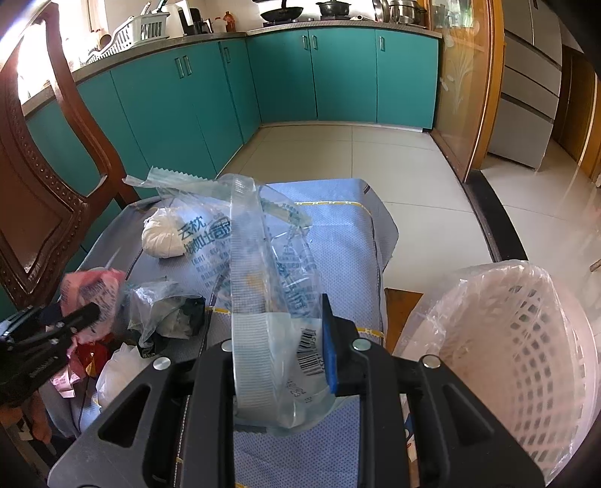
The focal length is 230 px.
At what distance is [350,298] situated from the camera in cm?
19.7

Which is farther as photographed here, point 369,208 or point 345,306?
point 369,208

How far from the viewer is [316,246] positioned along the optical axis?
0.24m

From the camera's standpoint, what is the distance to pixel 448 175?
3.339ft

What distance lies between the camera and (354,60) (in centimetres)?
108.8

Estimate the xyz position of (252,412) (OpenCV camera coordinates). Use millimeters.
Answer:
(-16, 59, 63)

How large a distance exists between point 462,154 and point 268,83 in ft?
4.29

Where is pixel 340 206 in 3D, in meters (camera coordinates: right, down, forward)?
(0.052, -0.045, 0.277)

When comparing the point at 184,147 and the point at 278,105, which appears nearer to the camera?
the point at 184,147

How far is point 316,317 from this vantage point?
10.1 centimetres

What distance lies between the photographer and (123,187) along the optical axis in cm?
31.5

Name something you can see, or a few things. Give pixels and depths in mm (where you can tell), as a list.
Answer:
- tiled floor (338, 149): 1244 mm
- clear printed plastic bag (262, 262)
- white lined trash basket (506, 338)

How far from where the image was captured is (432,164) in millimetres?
1096

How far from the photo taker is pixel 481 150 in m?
0.85

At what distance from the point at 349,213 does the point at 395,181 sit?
89.0cm

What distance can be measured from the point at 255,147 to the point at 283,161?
28.4 centimetres

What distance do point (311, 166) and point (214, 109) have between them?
0.60 m

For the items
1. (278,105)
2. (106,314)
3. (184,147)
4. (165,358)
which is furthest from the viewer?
(278,105)
